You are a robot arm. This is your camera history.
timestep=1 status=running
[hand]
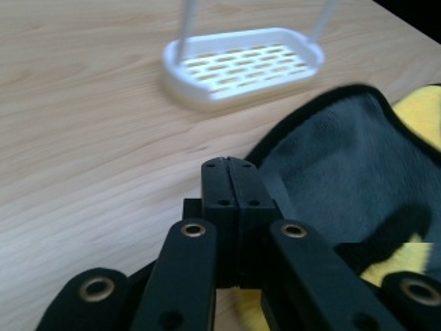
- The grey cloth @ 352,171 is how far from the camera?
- Roughly 24.4 cm
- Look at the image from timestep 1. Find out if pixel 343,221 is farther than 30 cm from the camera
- No
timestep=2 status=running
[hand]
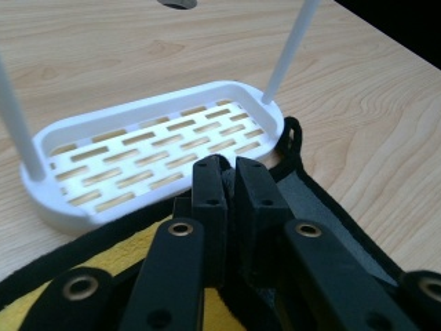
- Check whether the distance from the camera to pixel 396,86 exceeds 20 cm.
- Yes
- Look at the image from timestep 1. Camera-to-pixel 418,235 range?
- Roughly 22.3 cm
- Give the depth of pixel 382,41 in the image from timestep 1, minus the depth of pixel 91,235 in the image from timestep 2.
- 29.4 cm
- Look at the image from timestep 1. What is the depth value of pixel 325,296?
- Roughly 5.3 cm
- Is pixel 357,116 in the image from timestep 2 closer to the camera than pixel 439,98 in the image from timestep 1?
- Yes
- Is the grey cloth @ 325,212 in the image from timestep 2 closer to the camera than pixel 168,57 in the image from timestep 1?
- Yes
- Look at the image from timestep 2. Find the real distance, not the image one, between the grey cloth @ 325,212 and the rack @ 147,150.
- Roughly 12.0 cm
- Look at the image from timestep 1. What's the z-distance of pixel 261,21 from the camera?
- Roughly 37.0 cm
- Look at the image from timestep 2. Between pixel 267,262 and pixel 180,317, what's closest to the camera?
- Pixel 180,317
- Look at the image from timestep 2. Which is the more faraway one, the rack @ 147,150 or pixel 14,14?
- Pixel 14,14
